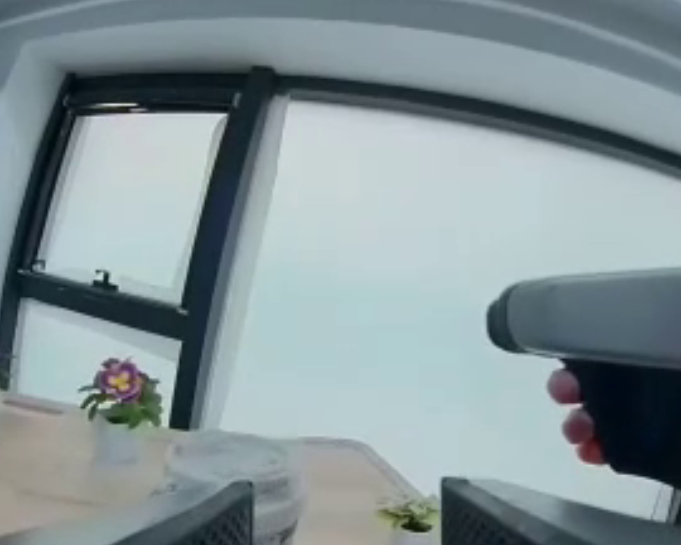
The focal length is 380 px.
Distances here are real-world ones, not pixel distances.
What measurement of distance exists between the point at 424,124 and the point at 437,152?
0.356 ft

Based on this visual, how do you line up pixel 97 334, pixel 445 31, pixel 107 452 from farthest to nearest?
pixel 97 334
pixel 445 31
pixel 107 452

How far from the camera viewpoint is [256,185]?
49.05 inches

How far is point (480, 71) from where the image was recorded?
1.02m

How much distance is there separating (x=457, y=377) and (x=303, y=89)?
106.9 centimetres

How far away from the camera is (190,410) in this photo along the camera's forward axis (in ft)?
3.55

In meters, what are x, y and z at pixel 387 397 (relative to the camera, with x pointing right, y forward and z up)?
(0.143, 1.113, -0.380)

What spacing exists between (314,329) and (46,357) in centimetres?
110.7

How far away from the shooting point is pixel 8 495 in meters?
0.31

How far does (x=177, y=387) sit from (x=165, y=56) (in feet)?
3.77

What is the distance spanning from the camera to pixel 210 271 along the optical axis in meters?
1.14

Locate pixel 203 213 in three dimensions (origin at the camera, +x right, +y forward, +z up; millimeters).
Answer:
(-436, 1173, 192)

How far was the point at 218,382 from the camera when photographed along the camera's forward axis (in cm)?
118.5

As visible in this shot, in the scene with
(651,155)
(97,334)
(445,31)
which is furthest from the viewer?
(97,334)

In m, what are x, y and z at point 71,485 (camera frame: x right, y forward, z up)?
(-0.341, 0.379, -0.263)

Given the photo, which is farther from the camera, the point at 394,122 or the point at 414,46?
the point at 394,122

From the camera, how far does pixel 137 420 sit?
475mm

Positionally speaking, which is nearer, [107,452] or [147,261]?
[107,452]

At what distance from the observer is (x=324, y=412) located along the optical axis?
1133 mm

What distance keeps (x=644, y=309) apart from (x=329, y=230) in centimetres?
113.8

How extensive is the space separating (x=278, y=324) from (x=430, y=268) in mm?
505

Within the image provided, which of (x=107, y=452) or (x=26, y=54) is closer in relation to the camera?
(x=107, y=452)

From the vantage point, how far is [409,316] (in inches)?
44.73
